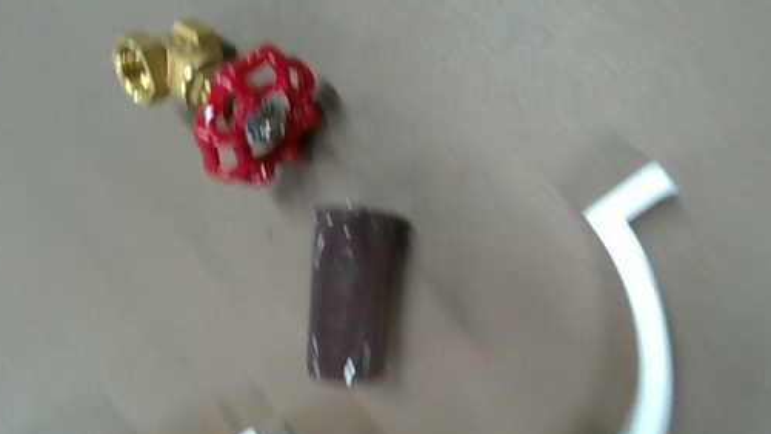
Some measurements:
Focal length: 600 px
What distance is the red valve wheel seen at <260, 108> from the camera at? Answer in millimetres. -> Looks like 201 mm.
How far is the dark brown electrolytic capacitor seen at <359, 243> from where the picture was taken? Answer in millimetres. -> About 209 mm from the camera.
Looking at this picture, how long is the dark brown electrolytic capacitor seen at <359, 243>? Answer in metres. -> It's 0.062 m long.
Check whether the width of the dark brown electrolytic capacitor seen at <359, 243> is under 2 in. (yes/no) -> Yes.
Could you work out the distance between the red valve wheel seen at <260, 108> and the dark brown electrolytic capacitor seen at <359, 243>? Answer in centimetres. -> roughly 5.7 cm
